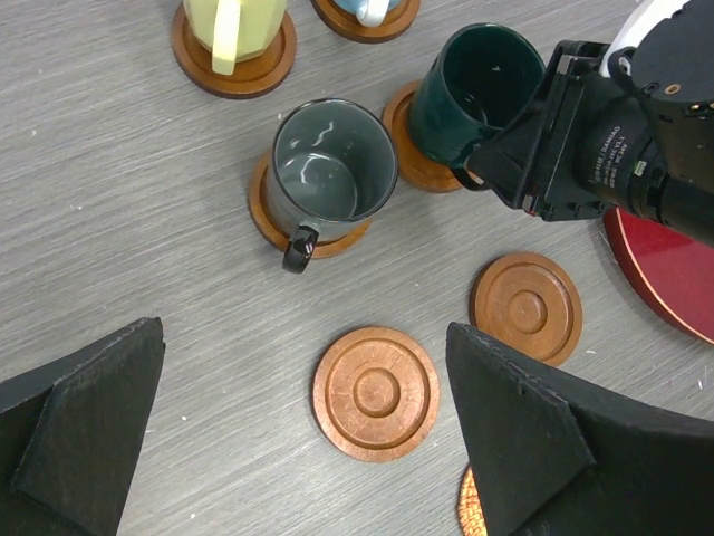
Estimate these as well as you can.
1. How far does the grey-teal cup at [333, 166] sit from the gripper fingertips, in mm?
285 mm
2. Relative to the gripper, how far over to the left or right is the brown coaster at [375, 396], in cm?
right 5.6 cm
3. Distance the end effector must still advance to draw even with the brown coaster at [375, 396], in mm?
95 mm
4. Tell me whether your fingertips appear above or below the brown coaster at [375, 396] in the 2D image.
above
